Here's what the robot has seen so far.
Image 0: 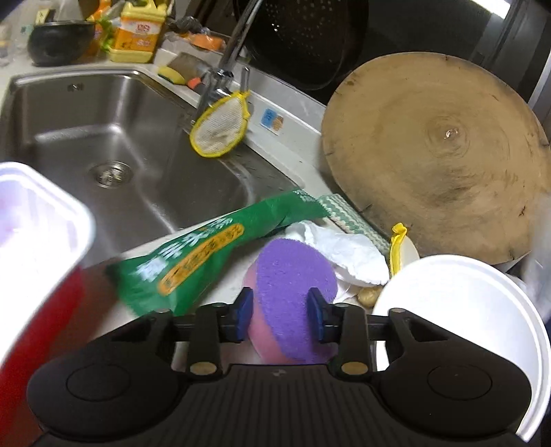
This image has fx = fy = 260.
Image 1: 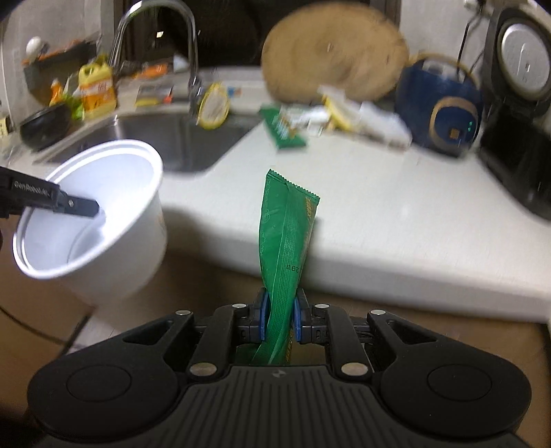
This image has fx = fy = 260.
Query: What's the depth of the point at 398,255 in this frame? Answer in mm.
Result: 240 mm
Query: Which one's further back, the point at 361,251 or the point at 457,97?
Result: The point at 457,97
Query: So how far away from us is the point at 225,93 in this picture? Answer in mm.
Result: 605 mm
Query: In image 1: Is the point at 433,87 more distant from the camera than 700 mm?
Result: No
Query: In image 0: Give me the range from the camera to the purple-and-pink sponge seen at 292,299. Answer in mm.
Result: 142 mm
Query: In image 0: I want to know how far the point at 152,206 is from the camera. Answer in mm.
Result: 490 mm
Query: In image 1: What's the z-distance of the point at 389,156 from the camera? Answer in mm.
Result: 435 mm
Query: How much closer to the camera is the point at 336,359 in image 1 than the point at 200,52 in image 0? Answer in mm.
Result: 483 mm
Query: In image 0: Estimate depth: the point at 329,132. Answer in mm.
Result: 384 mm
